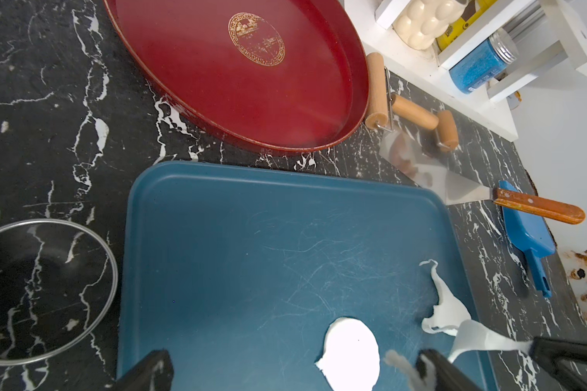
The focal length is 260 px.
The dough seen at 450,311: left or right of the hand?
Right for the dough seen at 450,311.

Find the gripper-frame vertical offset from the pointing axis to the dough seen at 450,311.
The gripper should go 0.143 m down.

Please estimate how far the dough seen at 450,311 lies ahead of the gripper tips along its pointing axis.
Looks like 0.163 m.

